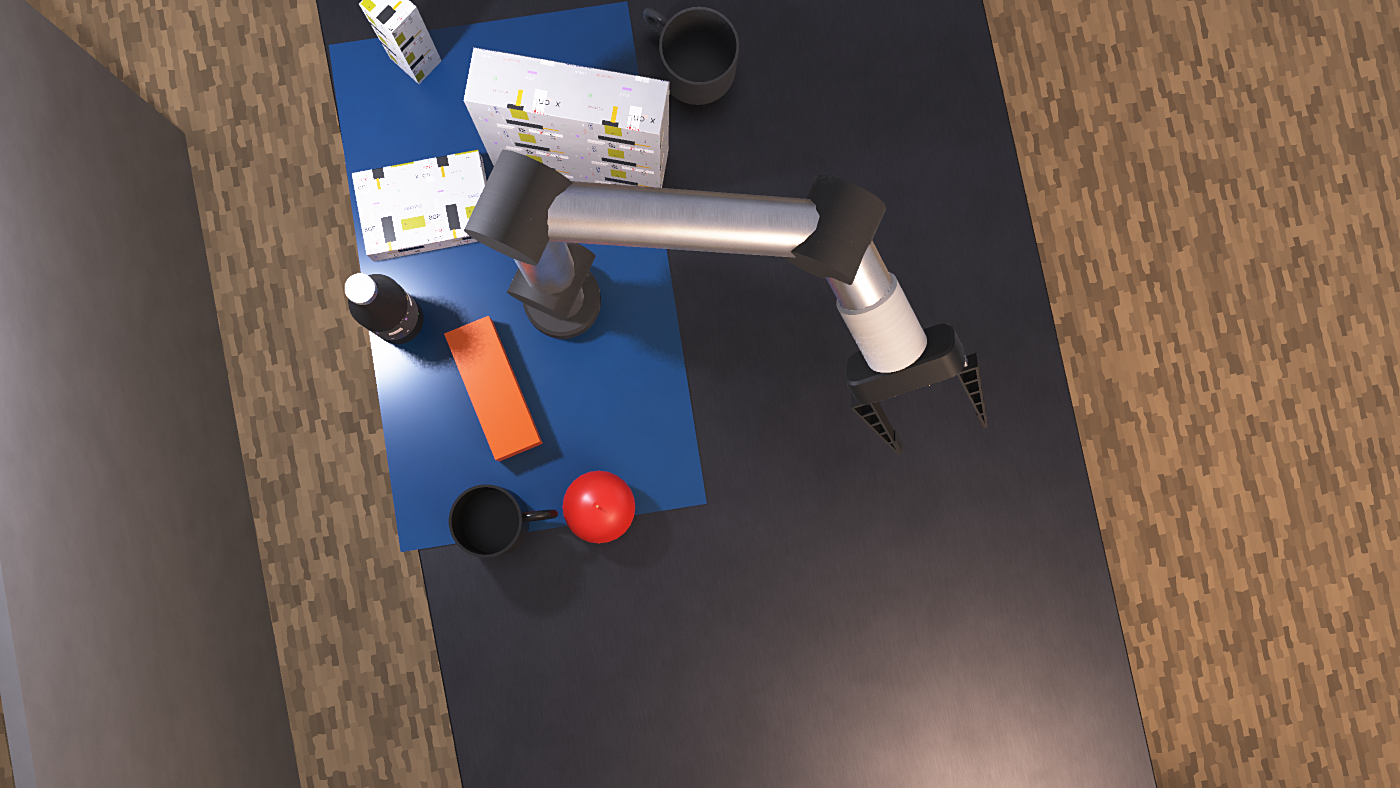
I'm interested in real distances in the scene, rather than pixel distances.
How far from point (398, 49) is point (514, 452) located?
0.464m

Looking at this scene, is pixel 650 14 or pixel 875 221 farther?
pixel 650 14

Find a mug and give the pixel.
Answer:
(491,520)

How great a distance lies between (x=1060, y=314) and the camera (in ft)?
8.437

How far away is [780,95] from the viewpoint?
1870 millimetres

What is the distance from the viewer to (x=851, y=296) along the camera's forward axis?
1.392 meters

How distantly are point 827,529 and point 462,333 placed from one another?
47.5cm

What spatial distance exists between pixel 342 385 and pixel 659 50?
3.231 feet

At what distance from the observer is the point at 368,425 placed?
2.529 metres

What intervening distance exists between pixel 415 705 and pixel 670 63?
115.9cm

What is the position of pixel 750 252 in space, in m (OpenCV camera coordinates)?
(0.043, -0.122, 1.356)

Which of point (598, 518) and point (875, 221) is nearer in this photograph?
point (875, 221)

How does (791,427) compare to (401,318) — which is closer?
(401,318)

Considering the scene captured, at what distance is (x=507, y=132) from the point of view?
1663mm

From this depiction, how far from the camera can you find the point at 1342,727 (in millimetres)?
2524

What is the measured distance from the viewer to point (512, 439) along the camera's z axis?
1782 mm

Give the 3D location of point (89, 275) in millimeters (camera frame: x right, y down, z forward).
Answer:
(-756, -147, 1955)

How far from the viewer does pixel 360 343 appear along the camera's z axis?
2.540 m
